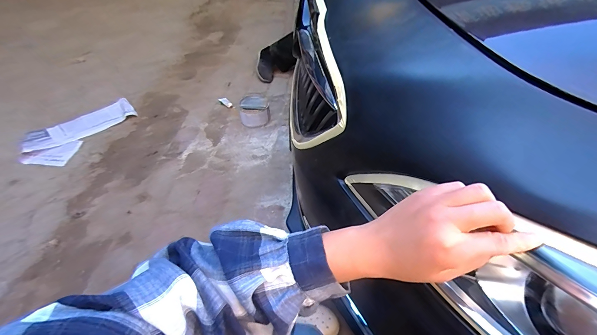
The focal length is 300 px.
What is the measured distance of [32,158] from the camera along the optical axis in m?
1.333

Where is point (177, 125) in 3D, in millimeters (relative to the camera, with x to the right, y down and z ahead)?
(-604, -211, 1473)

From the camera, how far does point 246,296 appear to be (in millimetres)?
286

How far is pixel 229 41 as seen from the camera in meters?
2.173

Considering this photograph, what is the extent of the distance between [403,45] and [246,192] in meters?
0.924

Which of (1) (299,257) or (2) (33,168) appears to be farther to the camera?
(2) (33,168)

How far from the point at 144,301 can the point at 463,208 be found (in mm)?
293

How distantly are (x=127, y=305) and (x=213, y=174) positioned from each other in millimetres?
1063

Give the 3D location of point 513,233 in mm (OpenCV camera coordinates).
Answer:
(190, 58, 261)

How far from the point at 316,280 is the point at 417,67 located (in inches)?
11.24

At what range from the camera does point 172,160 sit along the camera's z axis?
133.9 centimetres

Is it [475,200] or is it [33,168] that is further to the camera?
[33,168]

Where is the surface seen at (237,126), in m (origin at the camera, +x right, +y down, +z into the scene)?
(-0.303, -0.202, 1.466)

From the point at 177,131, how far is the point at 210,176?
1.187ft

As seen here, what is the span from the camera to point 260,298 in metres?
0.300

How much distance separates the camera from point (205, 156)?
1.354 m

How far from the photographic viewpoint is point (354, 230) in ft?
1.036

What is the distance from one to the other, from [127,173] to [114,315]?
1.184m

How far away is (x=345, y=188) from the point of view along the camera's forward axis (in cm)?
50.8

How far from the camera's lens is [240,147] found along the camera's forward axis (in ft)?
4.554

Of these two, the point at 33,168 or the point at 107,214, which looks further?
the point at 33,168

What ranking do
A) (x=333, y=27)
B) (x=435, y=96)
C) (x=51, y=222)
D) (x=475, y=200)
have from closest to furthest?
(x=475, y=200)
(x=435, y=96)
(x=333, y=27)
(x=51, y=222)

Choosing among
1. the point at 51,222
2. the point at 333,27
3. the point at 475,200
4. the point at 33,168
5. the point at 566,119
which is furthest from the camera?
the point at 33,168
